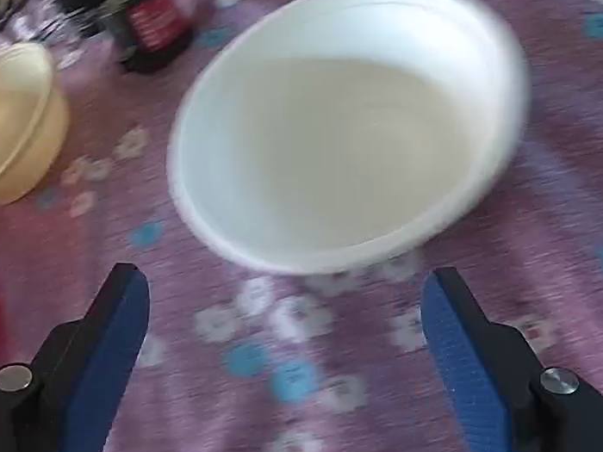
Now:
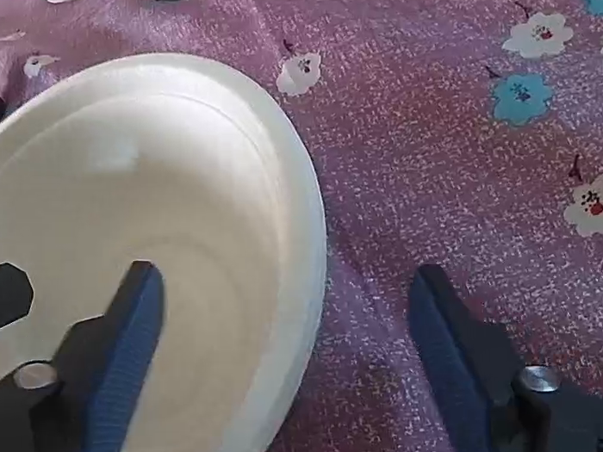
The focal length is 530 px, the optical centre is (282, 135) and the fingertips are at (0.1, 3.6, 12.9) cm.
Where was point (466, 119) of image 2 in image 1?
[569, 36]
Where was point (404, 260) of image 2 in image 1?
[540, 111]
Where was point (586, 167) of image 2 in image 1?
out of view
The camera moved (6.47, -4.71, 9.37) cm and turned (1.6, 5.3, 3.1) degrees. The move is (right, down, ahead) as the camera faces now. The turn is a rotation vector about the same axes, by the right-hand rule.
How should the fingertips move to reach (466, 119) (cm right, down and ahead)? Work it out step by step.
In image 1: (569, 36)
Lens distortion: too large to triangulate
Estimated depth ~ 16.8 cm
Right of the camera ~ 6.1 cm
Down from the camera ~ -0.5 cm
From the fingertips = (right, down, depth) - fingertips = (6.1, -0.5, 16.8) - (0.1, 3.6, 12.9) = (6.0, -4.1, 3.9) cm
Would the fingertips close on that exact spot? no
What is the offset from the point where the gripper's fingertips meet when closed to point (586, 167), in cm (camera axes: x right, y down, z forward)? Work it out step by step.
In image 1: out of view, so can't triangulate
Estimated depth ~ 14.1 cm
Right of the camera ~ 9.2 cm
Down from the camera ~ 1.0 cm
From the fingertips = (right, down, depth) - fingertips = (9.2, 1.0, 14.1) - (0.1, 3.6, 12.9) = (9.1, -2.6, 1.2) cm
Would the fingertips close on that exact spot? no
